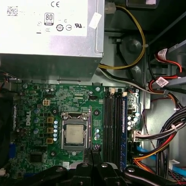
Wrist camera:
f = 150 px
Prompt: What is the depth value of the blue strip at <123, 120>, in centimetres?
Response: ~26.0 cm

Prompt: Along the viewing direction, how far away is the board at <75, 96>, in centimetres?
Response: ~27.7 cm

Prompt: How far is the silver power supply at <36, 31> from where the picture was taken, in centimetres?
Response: ~13.7 cm

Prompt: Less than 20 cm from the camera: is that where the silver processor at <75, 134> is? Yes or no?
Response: no

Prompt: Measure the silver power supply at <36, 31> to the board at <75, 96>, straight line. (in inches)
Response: ~6.1 in

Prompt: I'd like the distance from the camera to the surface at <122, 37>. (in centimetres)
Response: ~30.3 cm

